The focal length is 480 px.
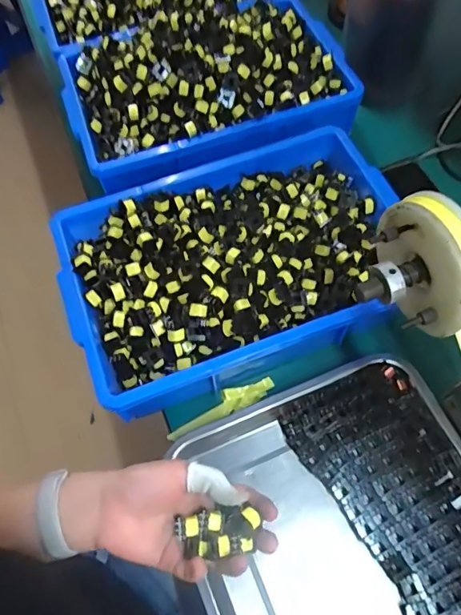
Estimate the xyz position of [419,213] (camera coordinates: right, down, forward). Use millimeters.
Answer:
(126, -62, 316)

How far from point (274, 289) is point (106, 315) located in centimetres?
17.6

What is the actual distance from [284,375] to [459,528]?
225 mm

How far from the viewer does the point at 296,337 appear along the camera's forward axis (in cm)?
47.0

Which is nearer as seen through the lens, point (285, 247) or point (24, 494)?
point (24, 494)

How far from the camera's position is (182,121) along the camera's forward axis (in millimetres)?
581

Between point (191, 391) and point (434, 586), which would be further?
point (191, 391)

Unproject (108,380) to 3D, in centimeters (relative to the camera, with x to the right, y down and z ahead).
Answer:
(-12.2, 7.3, 47.7)

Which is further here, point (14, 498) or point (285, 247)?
point (285, 247)

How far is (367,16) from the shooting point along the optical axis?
0.67m

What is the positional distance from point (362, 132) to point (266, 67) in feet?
0.91

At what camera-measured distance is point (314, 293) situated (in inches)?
19.97

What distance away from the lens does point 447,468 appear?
47.1 cm

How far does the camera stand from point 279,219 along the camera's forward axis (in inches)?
20.71

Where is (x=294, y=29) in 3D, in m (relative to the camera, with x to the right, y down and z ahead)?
(0.086, -0.377, 0.645)

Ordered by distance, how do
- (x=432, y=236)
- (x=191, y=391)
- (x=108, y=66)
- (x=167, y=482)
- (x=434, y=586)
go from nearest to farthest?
(x=432, y=236) → (x=167, y=482) → (x=434, y=586) → (x=191, y=391) → (x=108, y=66)

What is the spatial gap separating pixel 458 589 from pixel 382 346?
0.24m

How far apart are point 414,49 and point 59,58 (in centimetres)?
50.1

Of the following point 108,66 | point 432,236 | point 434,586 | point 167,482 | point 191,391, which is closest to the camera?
point 432,236

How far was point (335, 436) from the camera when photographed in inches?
19.43

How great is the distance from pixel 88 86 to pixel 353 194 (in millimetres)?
388

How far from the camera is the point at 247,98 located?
601 millimetres

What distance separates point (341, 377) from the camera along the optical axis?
52.0 cm
